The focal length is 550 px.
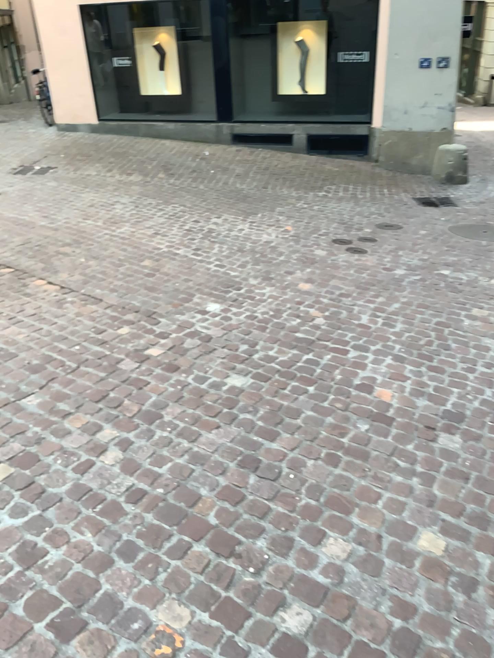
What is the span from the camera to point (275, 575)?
176cm

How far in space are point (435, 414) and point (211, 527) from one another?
1.28m

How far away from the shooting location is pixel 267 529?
1.94 meters

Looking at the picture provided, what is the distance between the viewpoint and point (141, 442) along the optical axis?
2379 mm

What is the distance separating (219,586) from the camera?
1718 millimetres

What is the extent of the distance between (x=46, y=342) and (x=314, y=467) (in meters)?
1.80

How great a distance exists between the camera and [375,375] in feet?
9.79

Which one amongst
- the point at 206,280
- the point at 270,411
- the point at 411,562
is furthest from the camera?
the point at 206,280

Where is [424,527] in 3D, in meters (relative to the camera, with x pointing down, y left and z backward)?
(0.74, -0.64, -1.98)

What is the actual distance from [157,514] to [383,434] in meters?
1.08

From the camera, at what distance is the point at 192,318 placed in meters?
3.61

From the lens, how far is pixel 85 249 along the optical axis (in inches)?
188

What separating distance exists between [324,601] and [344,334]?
1952 mm

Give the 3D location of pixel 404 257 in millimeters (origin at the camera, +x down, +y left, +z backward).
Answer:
(-570, -1389, -4836)

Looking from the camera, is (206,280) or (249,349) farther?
(206,280)

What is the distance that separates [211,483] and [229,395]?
25.8 inches

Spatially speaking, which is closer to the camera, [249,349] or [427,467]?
[427,467]

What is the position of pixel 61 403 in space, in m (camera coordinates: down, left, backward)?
(0.39, 0.88, -2.62)

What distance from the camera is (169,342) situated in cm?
328

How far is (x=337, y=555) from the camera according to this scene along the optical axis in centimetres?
185

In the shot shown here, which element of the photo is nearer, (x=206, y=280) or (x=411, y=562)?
(x=411, y=562)

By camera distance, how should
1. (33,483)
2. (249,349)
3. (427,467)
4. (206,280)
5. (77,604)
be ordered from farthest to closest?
(206,280) → (249,349) → (427,467) → (33,483) → (77,604)

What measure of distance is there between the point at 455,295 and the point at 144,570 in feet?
10.2
